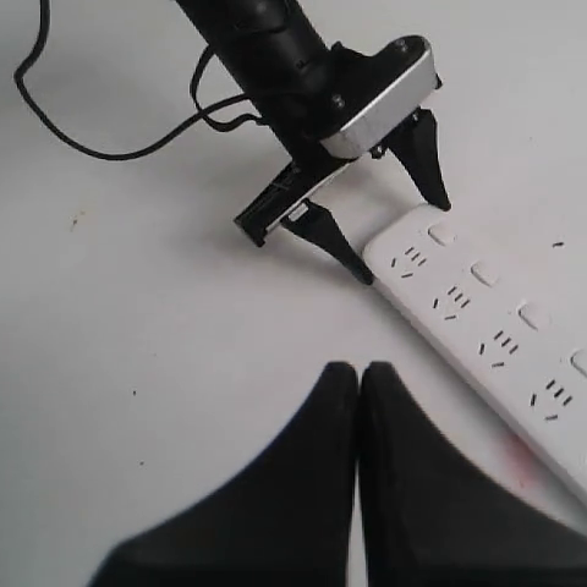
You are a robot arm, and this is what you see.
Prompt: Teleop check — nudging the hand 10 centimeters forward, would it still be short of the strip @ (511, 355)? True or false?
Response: True

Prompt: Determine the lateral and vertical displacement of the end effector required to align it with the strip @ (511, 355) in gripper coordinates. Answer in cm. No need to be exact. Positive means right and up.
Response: [+10, -11]

